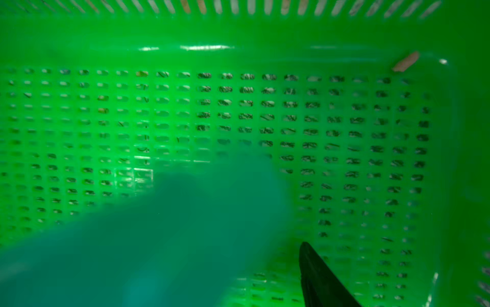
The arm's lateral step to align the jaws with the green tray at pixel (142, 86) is 6.3 centimeters to the left.
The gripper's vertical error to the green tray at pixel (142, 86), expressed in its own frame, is 7.6 centimeters up.
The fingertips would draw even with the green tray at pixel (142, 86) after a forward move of 4.4 centimeters.
